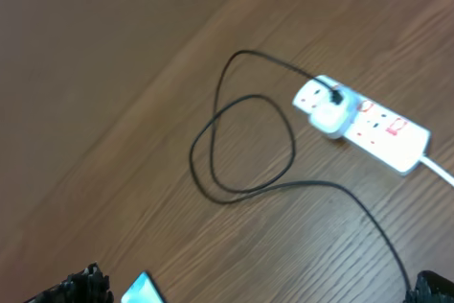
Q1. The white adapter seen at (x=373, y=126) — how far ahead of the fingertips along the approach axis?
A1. Still 0.347 m.

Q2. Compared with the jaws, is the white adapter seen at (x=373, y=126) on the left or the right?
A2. It's right for the white adapter seen at (x=373, y=126).

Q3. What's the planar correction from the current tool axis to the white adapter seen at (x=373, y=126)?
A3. Move 0.148 m to the right and 0.051 m down.

